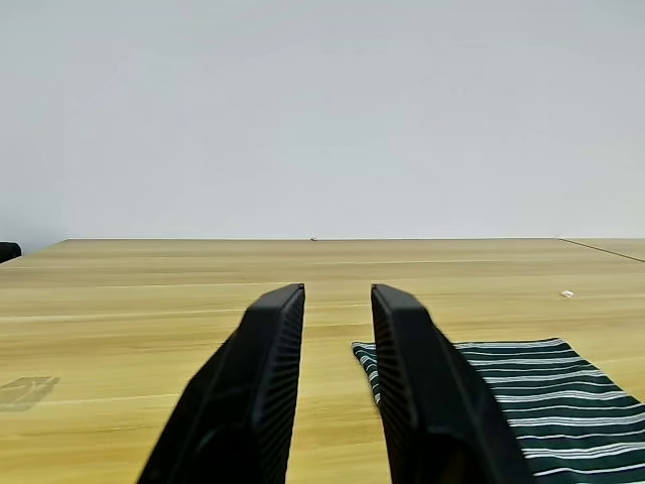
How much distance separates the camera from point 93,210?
2.453ft

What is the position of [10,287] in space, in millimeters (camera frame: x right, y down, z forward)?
(-516, 43, 492)

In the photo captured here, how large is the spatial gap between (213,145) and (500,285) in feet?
2.293

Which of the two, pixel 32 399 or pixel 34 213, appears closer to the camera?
pixel 32 399

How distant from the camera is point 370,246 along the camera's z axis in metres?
0.806

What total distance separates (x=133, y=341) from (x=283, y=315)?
38.4 cm

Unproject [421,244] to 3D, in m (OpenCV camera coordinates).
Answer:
(0.263, -0.046, 0.842)

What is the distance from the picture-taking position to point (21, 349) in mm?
345

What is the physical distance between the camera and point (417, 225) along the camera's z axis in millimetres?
852

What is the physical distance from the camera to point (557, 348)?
0.381 m

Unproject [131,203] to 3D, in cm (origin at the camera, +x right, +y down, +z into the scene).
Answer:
(-48.0, -14.3, 75.3)

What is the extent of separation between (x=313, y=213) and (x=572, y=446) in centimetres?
67.5

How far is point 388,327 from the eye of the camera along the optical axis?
0.071 meters

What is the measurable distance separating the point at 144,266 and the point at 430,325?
0.664m

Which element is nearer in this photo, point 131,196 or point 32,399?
point 32,399

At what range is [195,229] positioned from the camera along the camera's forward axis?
79.1cm

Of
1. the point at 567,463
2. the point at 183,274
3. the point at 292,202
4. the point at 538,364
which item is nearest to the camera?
the point at 567,463

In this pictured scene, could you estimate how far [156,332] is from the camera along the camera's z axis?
0.393 m

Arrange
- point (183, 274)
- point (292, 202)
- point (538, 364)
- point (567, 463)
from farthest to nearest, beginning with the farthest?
point (292, 202) → point (183, 274) → point (538, 364) → point (567, 463)

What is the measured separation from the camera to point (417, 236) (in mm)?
864

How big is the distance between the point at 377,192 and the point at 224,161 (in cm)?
39.5

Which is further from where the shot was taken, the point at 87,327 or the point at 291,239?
the point at 291,239

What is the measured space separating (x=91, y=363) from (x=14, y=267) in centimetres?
43.1
